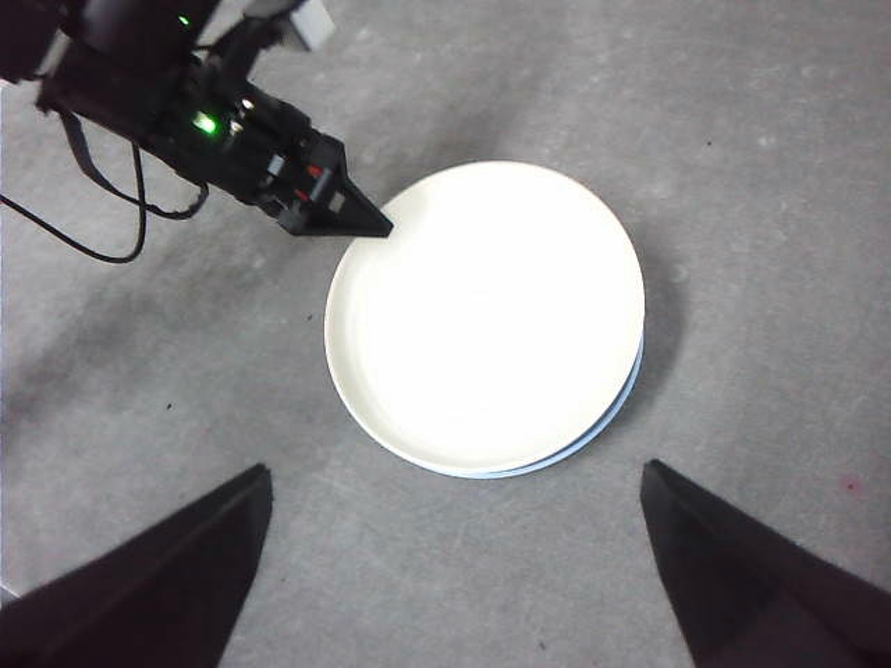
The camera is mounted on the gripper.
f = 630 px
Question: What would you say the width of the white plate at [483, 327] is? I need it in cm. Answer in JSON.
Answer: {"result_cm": 20.4}

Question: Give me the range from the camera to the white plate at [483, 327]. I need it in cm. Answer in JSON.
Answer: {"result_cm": 41.5}

